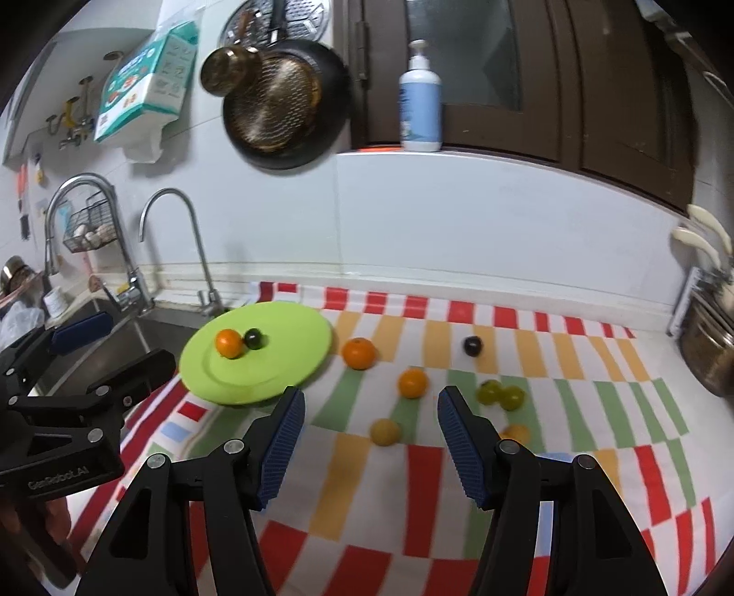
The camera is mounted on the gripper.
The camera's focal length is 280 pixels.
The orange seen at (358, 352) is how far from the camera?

13.1 inches

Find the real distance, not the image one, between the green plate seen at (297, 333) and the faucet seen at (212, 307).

7.3 inches

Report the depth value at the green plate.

15.6 inches

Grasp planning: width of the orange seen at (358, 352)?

1.7 inches

